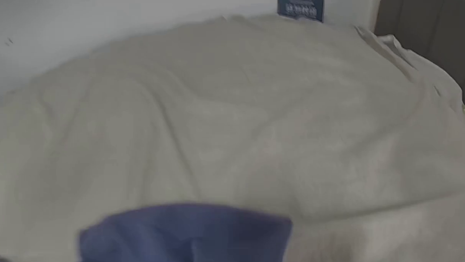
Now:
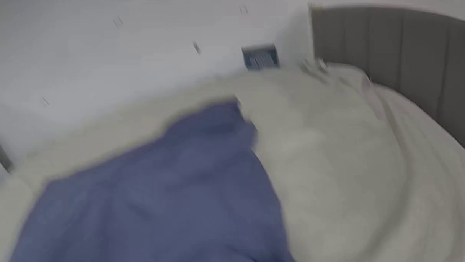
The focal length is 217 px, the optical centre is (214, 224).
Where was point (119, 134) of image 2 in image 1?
[72, 97]
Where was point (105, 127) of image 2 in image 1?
[66, 79]
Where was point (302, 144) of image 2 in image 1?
[394, 243]
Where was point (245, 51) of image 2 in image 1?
out of view
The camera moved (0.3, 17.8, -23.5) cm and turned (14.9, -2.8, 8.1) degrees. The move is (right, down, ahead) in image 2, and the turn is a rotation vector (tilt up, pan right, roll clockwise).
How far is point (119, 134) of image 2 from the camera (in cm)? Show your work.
Match in image 1: (72, 97)
Lens distortion: too large to triangulate
Depth by eye ~ 66.3 cm
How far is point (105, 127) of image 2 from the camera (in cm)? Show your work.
Match in image 1: (66, 79)
Lens distortion: too large to triangulate
Depth by eye ~ 80.2 cm
